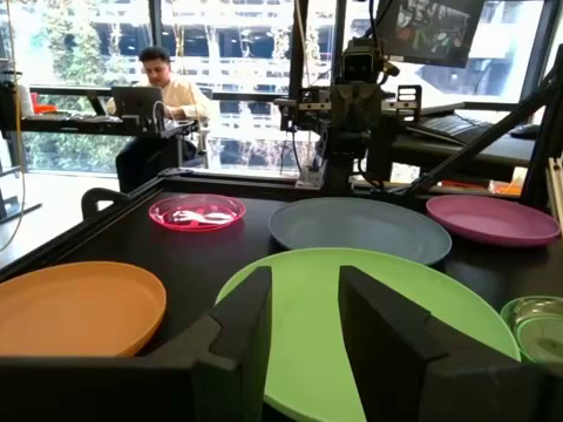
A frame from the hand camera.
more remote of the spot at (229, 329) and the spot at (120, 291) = spot at (120, 291)
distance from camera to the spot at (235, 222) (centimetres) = 63.7
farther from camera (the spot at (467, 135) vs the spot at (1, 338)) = spot at (467, 135)
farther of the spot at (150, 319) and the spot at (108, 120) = spot at (108, 120)
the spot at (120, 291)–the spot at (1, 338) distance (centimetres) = 11.4
